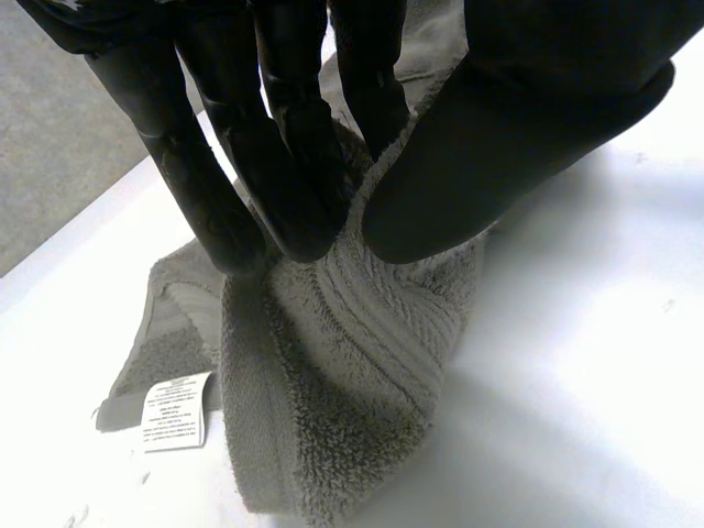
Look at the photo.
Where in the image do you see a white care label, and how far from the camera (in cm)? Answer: (175, 409), 23.8 cm
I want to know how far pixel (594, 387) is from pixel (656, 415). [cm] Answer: 2.0 cm
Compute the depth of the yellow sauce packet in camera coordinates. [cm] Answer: I can't tell, because I don't see any yellow sauce packet.
